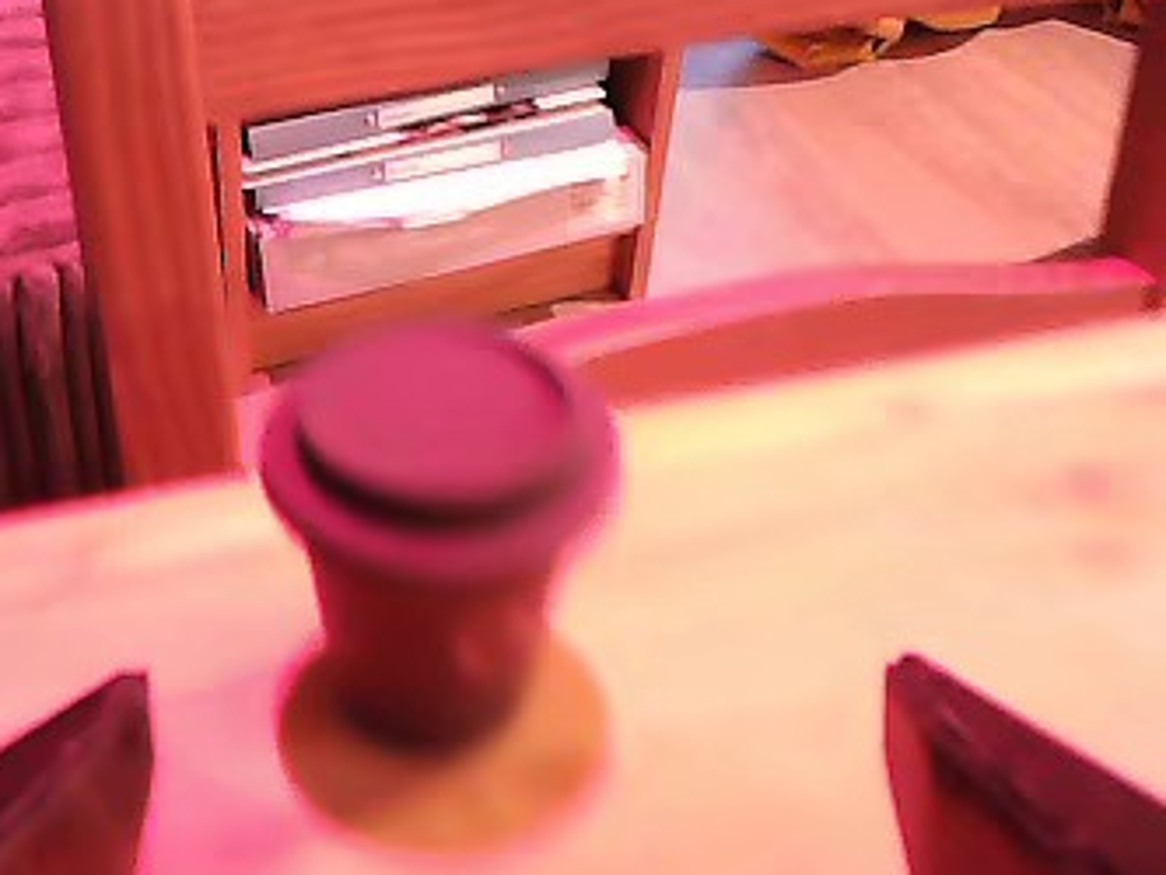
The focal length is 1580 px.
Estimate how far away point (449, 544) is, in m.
0.150
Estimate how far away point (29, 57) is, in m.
0.570
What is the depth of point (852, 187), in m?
1.652
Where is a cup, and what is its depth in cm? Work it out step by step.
Pixel: (432, 463)
Edges: (262, 451), (552, 583)
Size in pixels = √((552 - 262)² + (583 - 451)²) = 319 px
Physical size ≈ 3.2 cm
Depth = focal length · physical size / size in pixels = 1580 · 3.2 / 319 = 15.8 cm
